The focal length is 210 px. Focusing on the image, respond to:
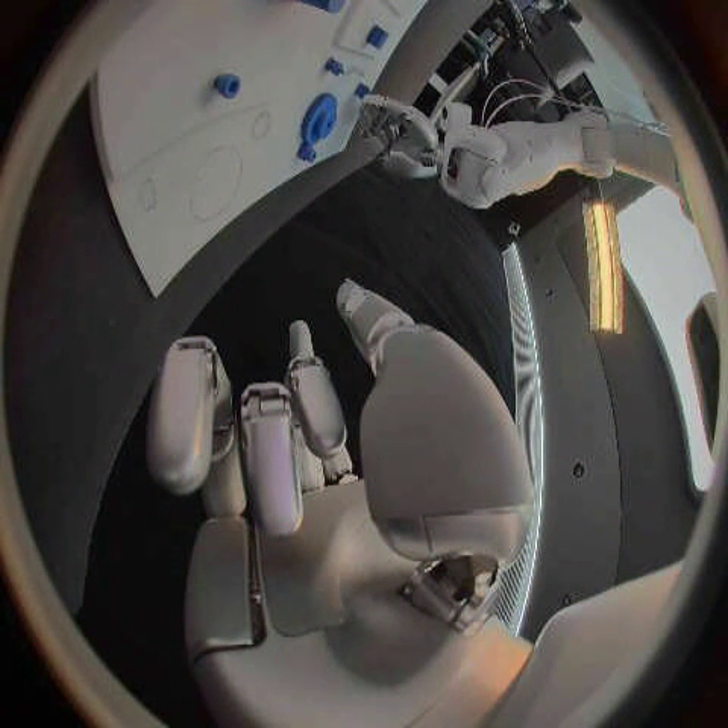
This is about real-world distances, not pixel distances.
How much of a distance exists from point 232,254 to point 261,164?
0.117 meters

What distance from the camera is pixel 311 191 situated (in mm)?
363

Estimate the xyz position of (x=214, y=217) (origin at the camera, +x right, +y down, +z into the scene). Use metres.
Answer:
(-0.148, -0.122, 0.161)

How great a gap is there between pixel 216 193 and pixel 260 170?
0.205 feet

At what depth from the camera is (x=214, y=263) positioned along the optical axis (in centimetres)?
21.9

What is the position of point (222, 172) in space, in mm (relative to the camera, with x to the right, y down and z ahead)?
(-123, -140, 130)

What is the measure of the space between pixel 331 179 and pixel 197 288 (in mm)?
362

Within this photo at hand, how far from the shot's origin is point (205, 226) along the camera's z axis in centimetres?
15.6

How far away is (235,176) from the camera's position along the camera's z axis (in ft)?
0.493

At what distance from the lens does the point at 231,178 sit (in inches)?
5.76

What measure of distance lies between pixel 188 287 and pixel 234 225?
8.6 cm

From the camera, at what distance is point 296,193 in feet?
1.027

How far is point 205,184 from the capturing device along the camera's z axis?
0.399 feet

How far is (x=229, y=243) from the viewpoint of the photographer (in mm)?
228

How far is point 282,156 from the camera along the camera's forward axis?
0.194 m

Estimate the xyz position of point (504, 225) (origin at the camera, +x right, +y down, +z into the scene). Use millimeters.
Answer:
(2033, -1557, 2184)
